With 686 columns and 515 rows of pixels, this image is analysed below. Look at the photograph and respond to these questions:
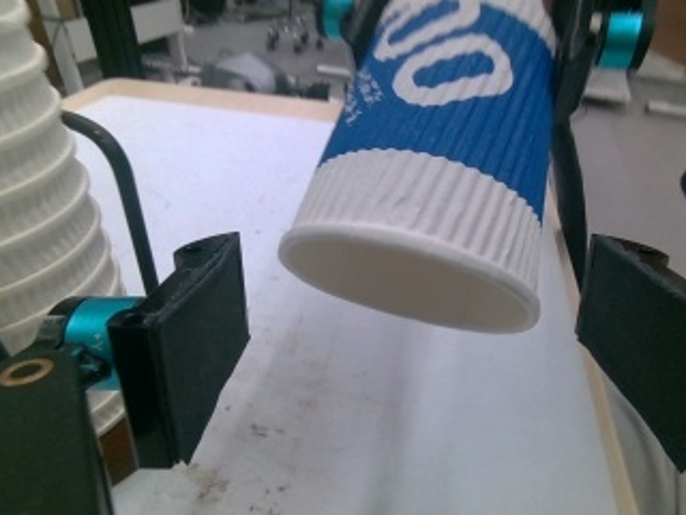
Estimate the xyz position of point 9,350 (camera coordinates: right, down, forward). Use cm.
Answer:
(-11.0, 3.1, 16.1)

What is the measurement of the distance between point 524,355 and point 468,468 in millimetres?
82

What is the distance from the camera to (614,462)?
0.209m

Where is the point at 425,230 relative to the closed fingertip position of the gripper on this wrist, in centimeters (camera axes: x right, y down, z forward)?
(0.0, -1.3, -1.8)

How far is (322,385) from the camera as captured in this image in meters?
0.243

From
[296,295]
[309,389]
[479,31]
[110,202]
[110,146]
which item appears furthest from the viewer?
[110,202]

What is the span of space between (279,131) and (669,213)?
1.689 meters

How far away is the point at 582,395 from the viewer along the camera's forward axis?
0.786 ft

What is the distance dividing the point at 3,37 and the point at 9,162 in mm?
33

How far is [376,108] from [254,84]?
1908 mm

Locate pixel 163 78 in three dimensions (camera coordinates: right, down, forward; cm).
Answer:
(-92.9, -93.5, 248.1)

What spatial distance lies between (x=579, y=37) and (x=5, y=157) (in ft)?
0.542

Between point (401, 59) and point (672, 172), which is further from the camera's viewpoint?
point (672, 172)

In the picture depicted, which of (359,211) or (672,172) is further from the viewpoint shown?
(672,172)

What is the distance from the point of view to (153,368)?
2.62 inches

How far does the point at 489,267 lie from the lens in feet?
0.312

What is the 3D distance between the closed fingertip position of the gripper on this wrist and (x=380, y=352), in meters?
0.156

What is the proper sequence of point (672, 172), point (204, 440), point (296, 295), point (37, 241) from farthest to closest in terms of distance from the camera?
1. point (672, 172)
2. point (296, 295)
3. point (204, 440)
4. point (37, 241)

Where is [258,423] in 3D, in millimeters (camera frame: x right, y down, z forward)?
(-40, 79, 225)

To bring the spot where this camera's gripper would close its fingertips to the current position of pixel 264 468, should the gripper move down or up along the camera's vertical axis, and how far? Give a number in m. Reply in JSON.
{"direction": "down", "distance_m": 0.086}

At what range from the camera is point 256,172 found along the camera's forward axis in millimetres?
427

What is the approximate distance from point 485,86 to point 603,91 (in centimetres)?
304.1

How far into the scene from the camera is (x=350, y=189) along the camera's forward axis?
10.4 centimetres

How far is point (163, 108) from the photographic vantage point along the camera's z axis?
0.547 metres

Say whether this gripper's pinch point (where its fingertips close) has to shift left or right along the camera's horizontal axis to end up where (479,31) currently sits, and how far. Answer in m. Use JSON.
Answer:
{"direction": "right", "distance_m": 0.020}

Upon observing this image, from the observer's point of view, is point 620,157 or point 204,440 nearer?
point 204,440

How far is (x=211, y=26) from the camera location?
142.17 inches
